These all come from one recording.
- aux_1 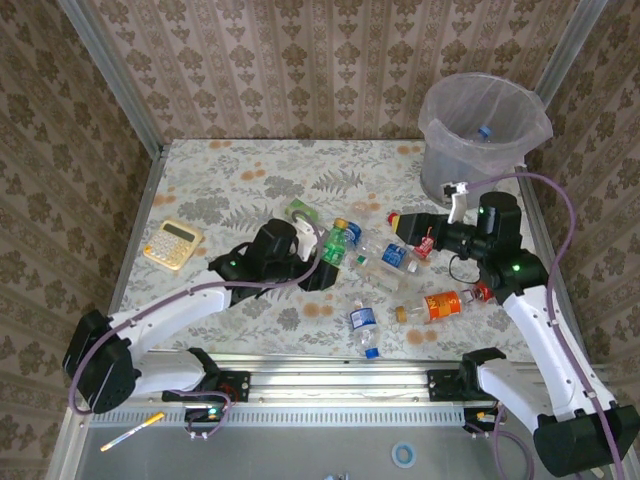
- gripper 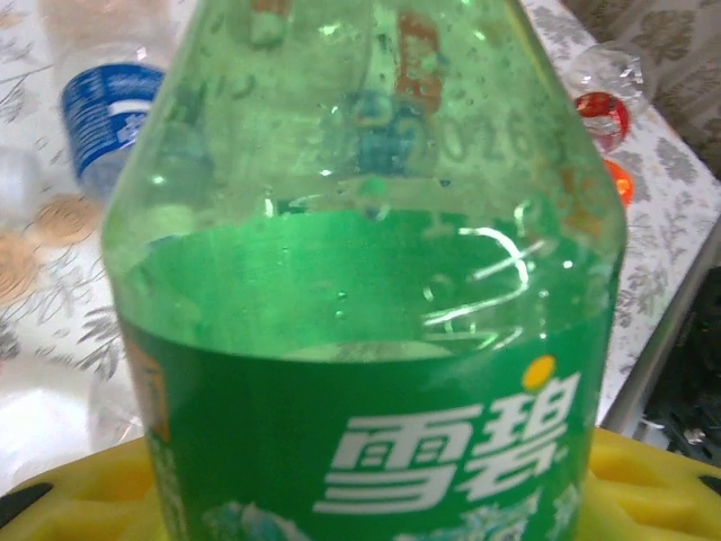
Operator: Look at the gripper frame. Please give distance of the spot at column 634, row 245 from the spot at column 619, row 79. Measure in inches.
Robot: 6.0 inches
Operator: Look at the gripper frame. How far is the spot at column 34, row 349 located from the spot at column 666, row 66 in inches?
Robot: 27.4 inches
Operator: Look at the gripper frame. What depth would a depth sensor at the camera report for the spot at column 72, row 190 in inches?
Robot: 9.4 inches
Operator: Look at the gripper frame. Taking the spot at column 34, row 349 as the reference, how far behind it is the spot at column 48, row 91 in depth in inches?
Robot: 1.8 inches
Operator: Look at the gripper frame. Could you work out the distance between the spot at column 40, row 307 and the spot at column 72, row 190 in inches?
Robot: 2.6 inches
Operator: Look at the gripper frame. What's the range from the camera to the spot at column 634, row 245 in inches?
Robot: 15.9 inches
